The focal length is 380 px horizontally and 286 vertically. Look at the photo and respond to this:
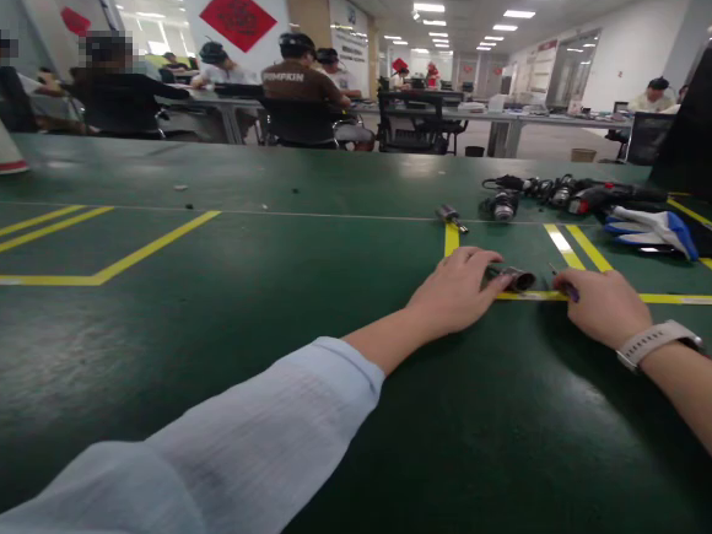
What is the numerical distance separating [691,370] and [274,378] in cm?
28.9

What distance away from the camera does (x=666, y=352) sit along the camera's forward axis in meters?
0.256

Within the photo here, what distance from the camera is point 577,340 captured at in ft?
1.074

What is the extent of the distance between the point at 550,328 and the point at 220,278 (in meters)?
1.254

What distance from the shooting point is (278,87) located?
8.270 ft

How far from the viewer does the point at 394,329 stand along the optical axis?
319mm

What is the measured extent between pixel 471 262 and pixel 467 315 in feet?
0.234

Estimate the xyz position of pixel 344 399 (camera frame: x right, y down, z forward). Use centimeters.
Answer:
(-0.4, 11.1, 26.8)

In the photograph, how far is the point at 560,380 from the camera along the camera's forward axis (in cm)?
29.3

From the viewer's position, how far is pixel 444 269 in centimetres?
38.2

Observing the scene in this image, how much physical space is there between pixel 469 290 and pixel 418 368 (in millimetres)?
99

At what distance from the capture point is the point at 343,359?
0.931 feet

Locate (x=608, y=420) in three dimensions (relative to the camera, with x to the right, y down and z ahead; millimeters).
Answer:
(180, 148, 255)

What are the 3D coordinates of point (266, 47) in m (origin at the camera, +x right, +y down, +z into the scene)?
(-1.254, -4.174, 5.560)

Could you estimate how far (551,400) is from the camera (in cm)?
27.9

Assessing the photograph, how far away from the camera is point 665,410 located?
25.0cm
